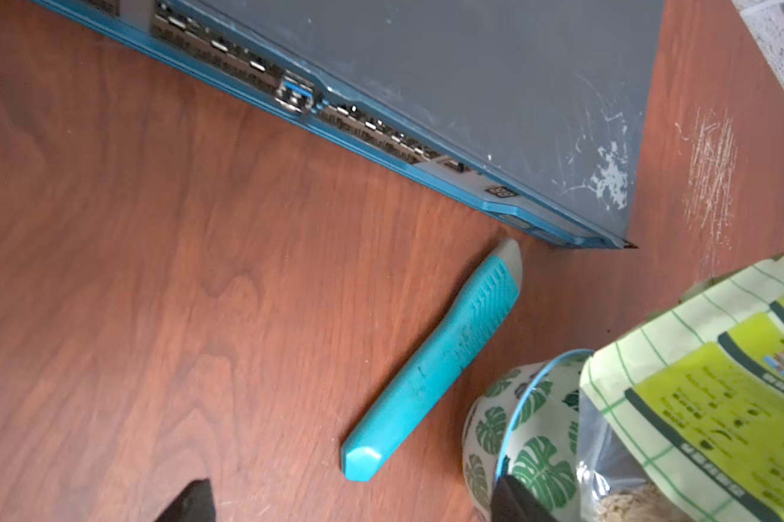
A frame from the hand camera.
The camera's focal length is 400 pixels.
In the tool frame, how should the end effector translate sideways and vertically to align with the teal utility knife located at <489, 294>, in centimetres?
right 8 centimetres, down 3 centimetres

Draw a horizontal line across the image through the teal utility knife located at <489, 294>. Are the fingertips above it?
no

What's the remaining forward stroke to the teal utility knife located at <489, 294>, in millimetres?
135 millimetres

